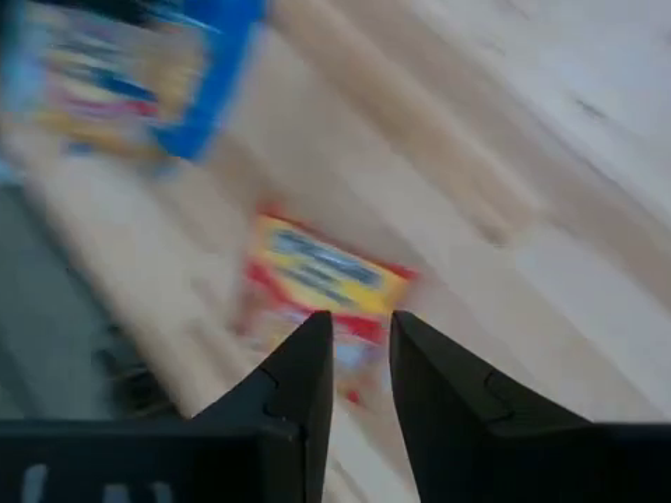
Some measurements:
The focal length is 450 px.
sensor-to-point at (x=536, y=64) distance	29.9 cm
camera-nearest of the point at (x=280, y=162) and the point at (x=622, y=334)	the point at (x=622, y=334)
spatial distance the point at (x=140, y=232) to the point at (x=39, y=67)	16.4 cm
